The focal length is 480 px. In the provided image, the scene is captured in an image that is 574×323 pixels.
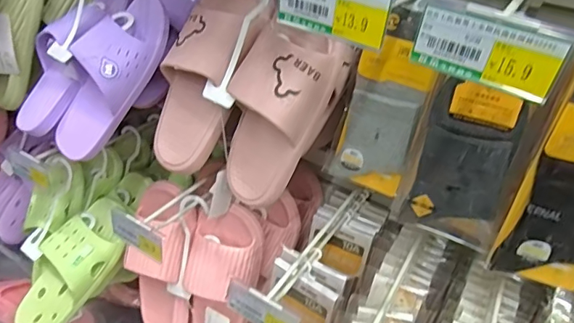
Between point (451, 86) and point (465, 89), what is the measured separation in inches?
0.57

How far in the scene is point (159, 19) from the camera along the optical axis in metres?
0.579

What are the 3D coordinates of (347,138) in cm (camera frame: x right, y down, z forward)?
(7.8, -3.0, 62.9)

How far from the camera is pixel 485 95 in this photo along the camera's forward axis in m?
0.477

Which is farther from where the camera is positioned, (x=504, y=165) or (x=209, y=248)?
(x=209, y=248)

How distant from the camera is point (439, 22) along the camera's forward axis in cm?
28.6

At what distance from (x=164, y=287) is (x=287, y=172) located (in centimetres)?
31.1

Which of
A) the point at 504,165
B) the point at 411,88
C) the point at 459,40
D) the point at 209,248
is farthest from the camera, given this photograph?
the point at 209,248

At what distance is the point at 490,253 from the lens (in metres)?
0.543

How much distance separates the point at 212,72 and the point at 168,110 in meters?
0.099

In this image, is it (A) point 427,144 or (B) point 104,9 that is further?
(B) point 104,9

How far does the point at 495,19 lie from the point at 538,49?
28mm

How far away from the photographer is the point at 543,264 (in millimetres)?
531

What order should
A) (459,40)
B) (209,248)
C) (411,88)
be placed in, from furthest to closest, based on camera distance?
(209,248)
(411,88)
(459,40)

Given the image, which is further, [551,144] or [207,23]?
[207,23]

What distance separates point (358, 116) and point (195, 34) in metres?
0.226

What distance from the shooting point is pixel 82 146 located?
607 millimetres

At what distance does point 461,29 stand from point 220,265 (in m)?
0.502

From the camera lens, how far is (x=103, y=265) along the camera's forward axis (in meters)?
0.718

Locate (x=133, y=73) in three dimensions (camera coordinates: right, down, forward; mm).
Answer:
(-188, -108, 568)

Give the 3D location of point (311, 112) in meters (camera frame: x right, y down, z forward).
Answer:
(0.026, -0.055, 0.525)

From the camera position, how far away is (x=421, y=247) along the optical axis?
2.285ft

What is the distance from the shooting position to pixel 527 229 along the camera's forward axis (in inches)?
20.47
